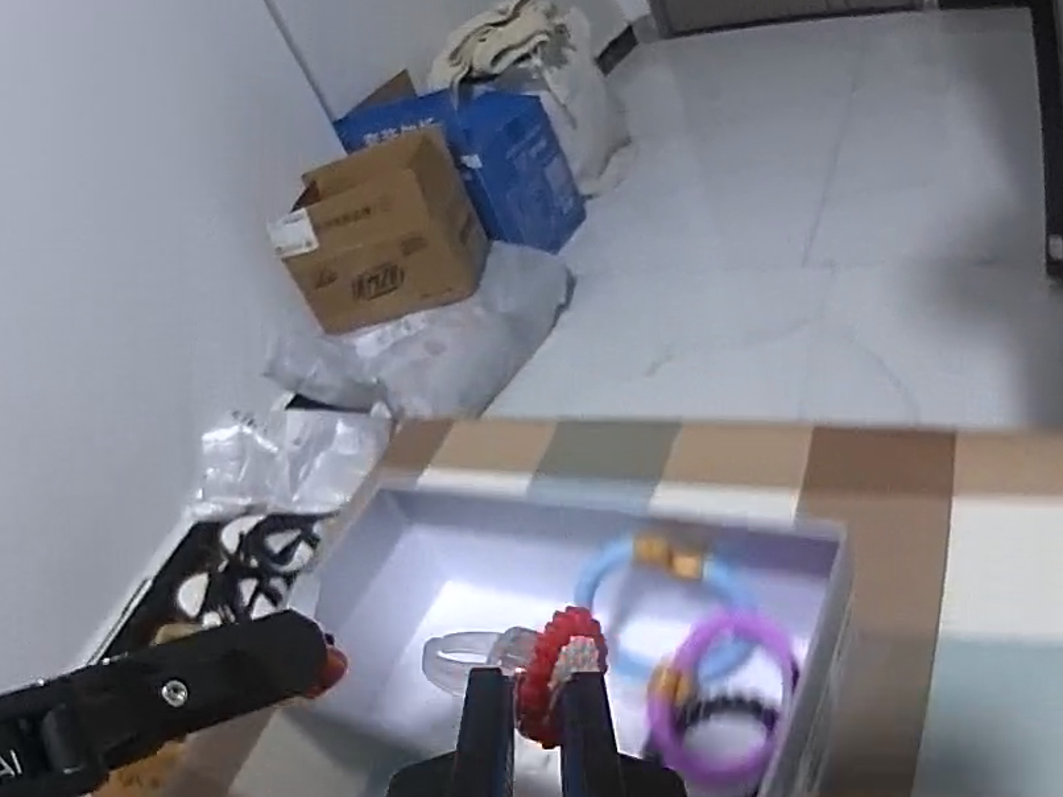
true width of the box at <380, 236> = 29.0 cm.
